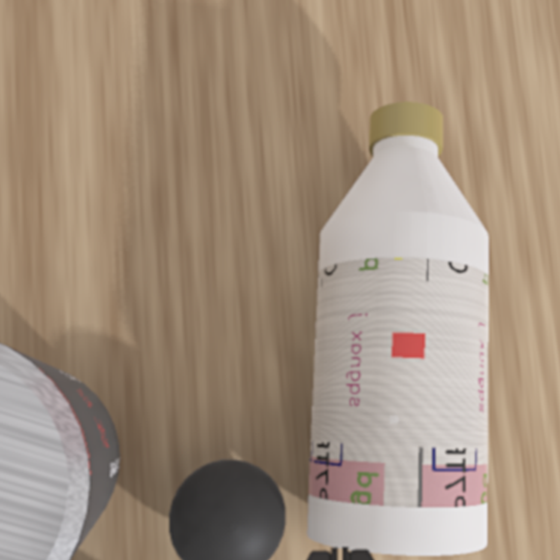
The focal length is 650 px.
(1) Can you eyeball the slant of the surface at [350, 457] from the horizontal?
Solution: 49°
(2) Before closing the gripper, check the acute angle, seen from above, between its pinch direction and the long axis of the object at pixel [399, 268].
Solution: 86°
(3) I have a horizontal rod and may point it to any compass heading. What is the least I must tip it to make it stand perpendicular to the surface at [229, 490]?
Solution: 55°
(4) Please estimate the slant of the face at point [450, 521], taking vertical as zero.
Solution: 77°
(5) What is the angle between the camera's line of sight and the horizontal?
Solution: 75°
